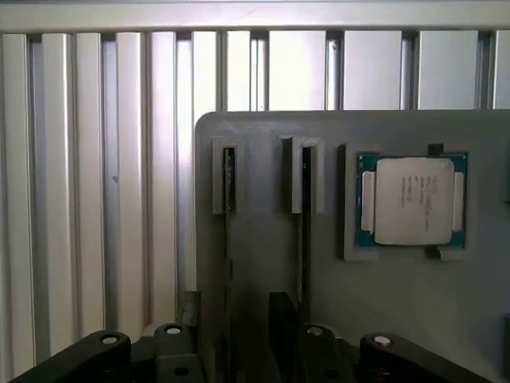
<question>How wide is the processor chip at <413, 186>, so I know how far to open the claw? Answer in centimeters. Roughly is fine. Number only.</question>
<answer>4</answer>
